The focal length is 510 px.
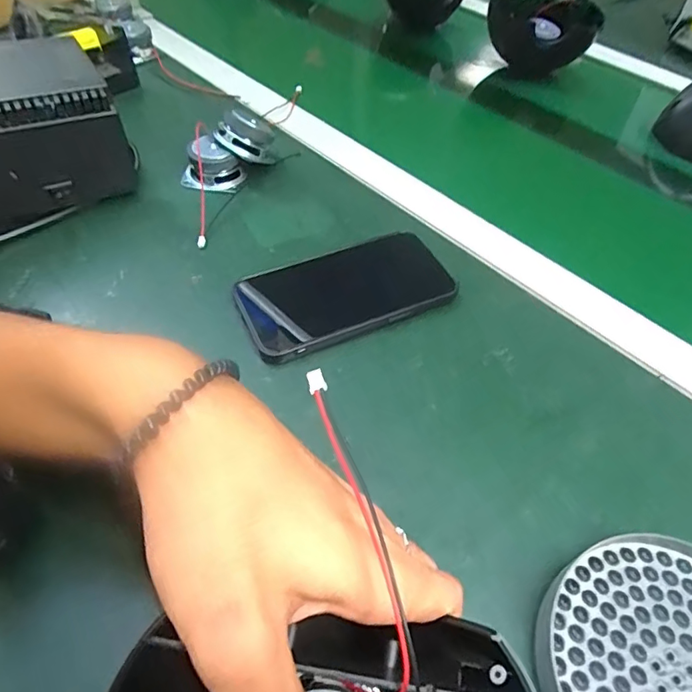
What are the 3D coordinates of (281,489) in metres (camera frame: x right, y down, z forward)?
(-0.020, 0.044, 0.159)

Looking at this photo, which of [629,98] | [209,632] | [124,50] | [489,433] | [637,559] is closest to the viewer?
[209,632]

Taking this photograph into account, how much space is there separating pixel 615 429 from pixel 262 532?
0.792 feet

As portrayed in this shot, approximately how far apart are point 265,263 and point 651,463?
0.912 ft

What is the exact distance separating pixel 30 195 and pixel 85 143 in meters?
0.056

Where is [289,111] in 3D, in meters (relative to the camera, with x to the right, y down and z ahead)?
(-0.057, -0.238, 0.520)

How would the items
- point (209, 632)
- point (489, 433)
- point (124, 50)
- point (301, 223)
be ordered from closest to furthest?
point (209, 632)
point (489, 433)
point (301, 223)
point (124, 50)

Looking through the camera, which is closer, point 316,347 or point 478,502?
point 478,502

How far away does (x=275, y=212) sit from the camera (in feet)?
1.358

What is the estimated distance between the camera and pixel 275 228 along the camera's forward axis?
0.399 meters

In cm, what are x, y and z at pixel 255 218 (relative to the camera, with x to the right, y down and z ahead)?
(-7.2, -10.2, 40.7)

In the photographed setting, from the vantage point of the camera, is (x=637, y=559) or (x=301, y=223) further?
(x=301, y=223)

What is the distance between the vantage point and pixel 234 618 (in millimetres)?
140

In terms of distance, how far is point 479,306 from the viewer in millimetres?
362

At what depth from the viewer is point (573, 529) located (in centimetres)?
26.4

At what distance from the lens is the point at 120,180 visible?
0.398m

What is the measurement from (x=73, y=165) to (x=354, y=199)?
0.213 metres

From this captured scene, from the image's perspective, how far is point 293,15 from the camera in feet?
2.796

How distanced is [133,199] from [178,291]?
0.106m

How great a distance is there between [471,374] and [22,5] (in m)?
0.504

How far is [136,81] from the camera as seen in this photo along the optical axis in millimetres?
518

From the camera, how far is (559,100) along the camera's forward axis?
0.641 meters

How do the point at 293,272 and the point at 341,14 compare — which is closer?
the point at 293,272
